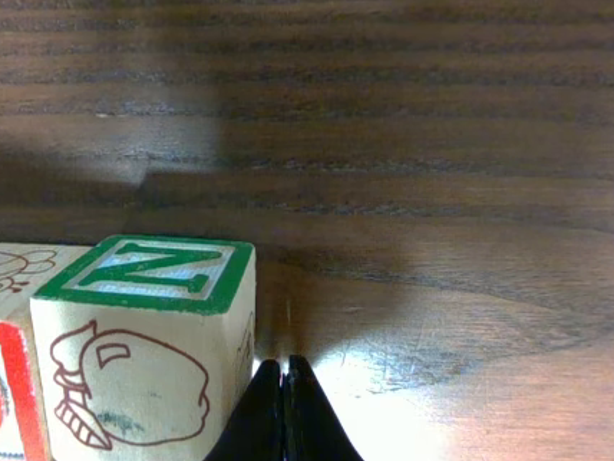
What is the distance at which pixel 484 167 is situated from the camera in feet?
0.28

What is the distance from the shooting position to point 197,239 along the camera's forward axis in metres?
0.09

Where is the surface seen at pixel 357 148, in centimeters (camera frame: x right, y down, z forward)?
(0.9, -1.5, 8.4)

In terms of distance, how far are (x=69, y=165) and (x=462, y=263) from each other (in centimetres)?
7.8

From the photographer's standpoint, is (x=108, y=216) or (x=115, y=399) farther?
(x=108, y=216)

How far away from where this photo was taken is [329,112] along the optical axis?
8.2 centimetres

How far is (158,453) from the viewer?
6.9cm

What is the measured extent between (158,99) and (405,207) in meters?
0.05

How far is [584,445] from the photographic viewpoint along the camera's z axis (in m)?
0.10

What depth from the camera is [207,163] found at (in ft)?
0.28

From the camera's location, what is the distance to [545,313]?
0.09m

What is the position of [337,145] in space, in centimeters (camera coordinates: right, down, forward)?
(0.5, -1.5, 8.4)

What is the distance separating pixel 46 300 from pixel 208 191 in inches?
1.37

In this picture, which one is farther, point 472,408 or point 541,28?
point 472,408

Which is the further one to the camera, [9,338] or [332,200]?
[332,200]

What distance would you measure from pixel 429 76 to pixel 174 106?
4.5 cm

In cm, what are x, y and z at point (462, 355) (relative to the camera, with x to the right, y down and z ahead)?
(3.2, 2.6, 9.8)

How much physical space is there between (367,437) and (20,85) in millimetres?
102

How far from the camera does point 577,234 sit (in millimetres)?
89

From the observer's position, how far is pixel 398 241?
9.0 cm

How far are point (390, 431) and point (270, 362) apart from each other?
0.04m
